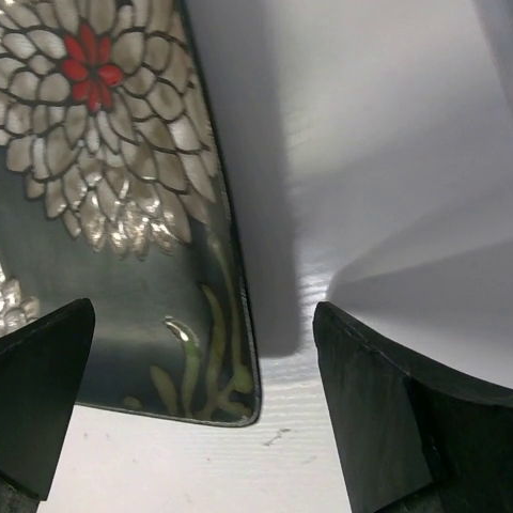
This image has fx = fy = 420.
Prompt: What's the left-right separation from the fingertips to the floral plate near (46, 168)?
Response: 2.7 in to the left

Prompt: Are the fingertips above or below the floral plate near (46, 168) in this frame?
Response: below

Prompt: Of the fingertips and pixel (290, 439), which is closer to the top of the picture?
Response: the fingertips

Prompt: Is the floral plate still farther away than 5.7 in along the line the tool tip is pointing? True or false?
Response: false

